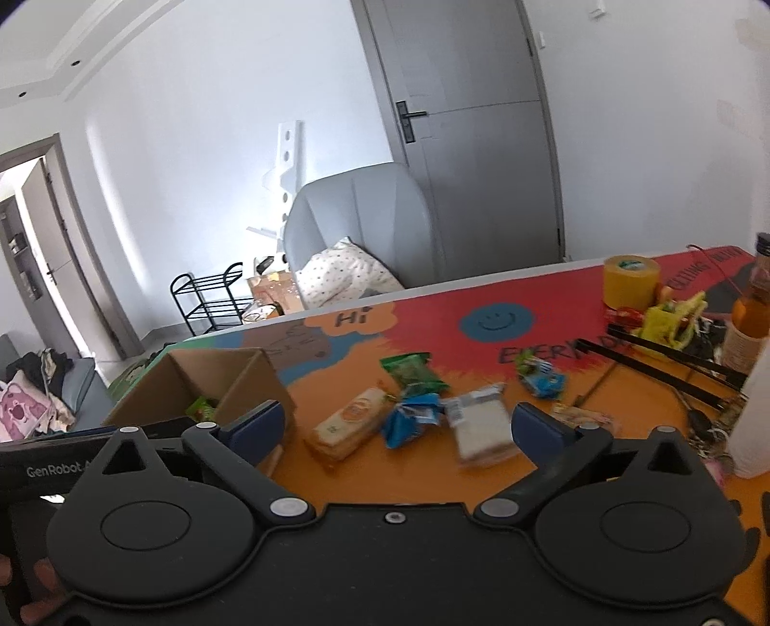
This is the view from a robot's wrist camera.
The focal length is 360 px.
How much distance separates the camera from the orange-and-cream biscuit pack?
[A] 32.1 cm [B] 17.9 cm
[A] 32.1 cm

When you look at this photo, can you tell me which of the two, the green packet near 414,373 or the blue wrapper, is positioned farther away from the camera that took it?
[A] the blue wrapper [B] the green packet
[B] the green packet

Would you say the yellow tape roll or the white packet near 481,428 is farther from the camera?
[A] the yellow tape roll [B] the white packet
[A] the yellow tape roll

